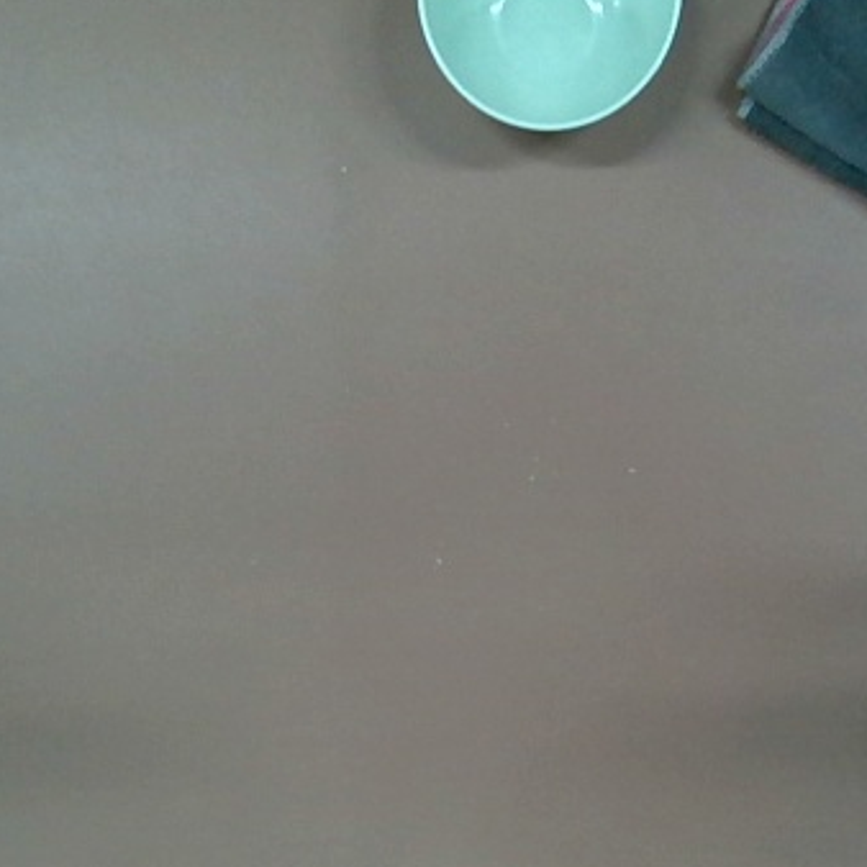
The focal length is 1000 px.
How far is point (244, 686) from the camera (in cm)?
57.2
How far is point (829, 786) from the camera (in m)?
0.586
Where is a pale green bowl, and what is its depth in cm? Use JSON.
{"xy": [550, 32], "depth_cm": 48.9}
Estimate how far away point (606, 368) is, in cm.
53.4
